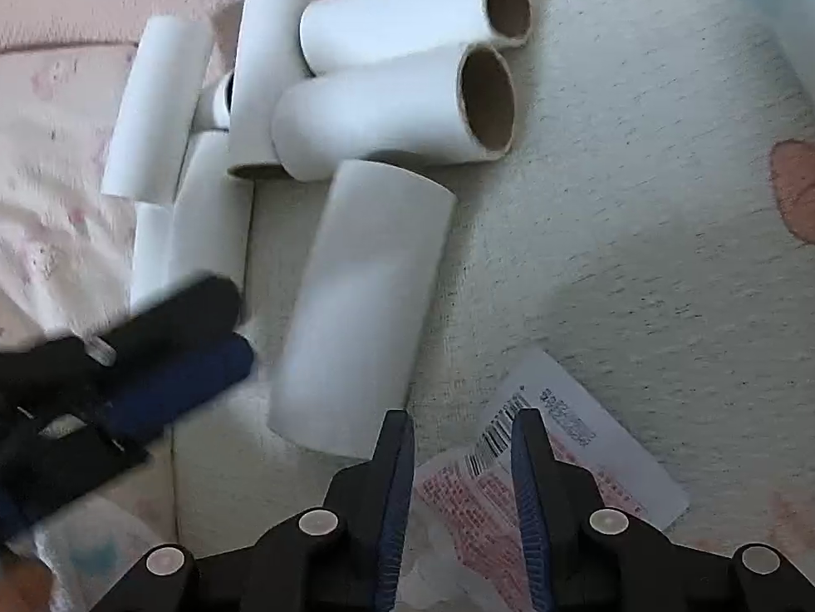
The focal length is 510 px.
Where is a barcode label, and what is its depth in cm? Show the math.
Location: (495, 440)
Edges: (473, 476), (523, 396)
Apparent span = √((523 − 473)² + (476 − 396)²) = 94 px
True span ≈ 3.0 cm
Depth = focal length × true span / apparent span = 510 × 3.0 / 94 = 16.3 cm
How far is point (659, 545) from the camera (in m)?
0.070
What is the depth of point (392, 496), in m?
0.089
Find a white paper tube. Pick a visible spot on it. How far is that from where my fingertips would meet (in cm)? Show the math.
Where the fingertips would meet: at (464, 432), depth ≈ 12.9 cm
White paper tube: at (365, 289), depth ≈ 17.2 cm
Forward = object depth − fingertip depth = 17.2 − 12.9 = 4.3 cm
Right of the fingertips ≈ -3.3 cm
Down from the fingertips ≈ -3.7 cm
Straight-line distance = √(forward² + right² + down²) = √(4.3² + (-3.3)² + (-3.7)²) = 6.6 cm
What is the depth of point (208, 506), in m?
0.238
